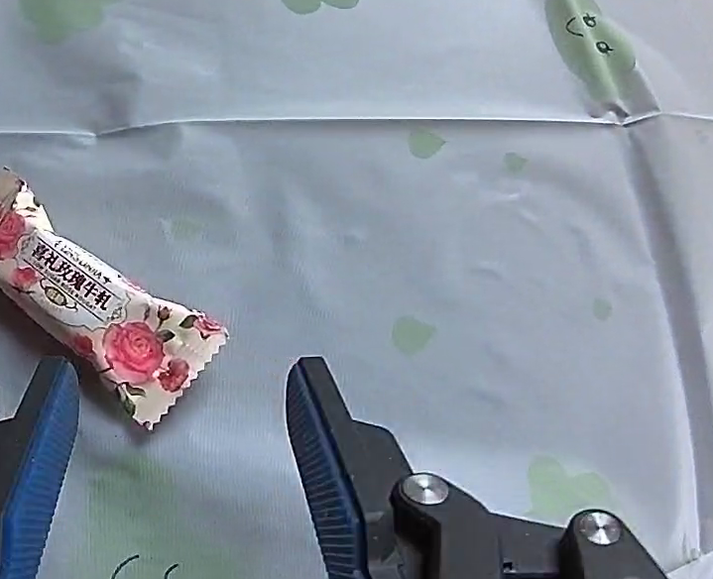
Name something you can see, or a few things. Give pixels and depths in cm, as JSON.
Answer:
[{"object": "rose-print candy packet", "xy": [87, 298], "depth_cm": 14.4}]

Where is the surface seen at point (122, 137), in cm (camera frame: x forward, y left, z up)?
(17.3, 7.1, 4.7)

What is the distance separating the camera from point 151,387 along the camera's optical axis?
0.486 feet

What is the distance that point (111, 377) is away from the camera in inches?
5.70

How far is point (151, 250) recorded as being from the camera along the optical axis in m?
0.166

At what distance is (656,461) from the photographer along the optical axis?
0.184 m

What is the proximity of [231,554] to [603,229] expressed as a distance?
0.521 feet

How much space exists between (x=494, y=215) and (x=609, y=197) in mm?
52

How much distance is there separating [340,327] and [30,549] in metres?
0.111

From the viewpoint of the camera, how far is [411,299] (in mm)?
180

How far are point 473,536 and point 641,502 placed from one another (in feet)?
0.443

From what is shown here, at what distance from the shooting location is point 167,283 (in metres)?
0.164

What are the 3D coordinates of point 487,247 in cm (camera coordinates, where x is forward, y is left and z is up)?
(19.2, -4.2, 1.2)

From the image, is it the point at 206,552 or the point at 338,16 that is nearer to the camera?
the point at 206,552

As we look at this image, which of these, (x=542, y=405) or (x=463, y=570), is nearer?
(x=463, y=570)

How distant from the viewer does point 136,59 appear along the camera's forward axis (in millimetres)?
183

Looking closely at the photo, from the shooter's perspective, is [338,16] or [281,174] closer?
[281,174]

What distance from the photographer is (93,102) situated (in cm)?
17.4
